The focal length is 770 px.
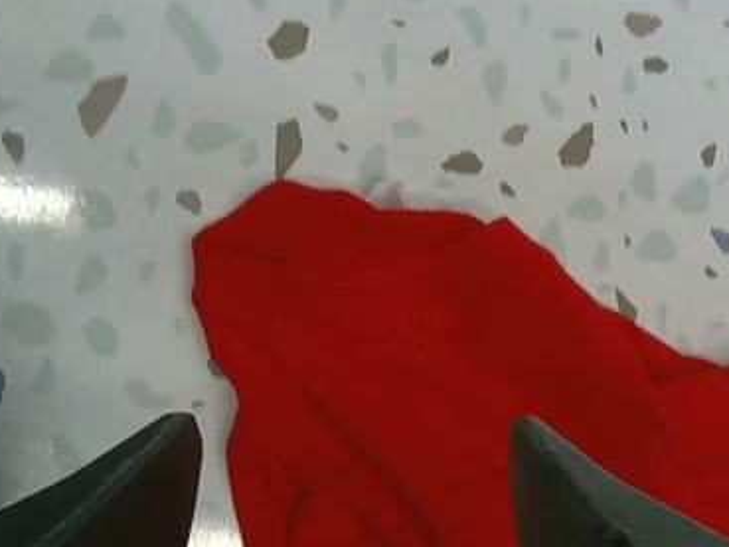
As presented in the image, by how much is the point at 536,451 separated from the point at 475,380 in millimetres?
212

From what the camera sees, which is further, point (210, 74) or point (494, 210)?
point (494, 210)

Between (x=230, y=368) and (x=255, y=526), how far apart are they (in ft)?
0.216

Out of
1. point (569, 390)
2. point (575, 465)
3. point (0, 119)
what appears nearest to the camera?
point (575, 465)

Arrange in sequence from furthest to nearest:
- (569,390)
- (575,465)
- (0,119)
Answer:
(569,390) → (0,119) → (575,465)

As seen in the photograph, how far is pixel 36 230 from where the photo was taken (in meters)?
0.298

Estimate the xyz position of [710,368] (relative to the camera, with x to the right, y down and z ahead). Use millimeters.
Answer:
(166, 46, 362)

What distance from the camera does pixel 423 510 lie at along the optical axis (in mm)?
306

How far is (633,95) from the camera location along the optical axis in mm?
366

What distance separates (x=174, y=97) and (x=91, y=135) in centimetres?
3.5

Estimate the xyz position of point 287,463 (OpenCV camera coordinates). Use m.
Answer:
(-0.031, 0.078, 0.313)

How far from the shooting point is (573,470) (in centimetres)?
10.9

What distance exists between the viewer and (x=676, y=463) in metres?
0.331

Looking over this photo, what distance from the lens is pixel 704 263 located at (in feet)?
1.227

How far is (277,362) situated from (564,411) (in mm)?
123

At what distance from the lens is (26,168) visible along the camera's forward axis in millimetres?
298

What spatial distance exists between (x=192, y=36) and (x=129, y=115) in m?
0.041

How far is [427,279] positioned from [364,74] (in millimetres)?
92

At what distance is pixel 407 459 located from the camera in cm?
31.1

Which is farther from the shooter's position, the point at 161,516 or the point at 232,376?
the point at 232,376

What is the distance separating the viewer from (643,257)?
0.365m

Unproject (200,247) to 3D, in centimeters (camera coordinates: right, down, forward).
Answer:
(-6.4, -1.0, 30.7)

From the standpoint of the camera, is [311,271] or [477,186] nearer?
[311,271]
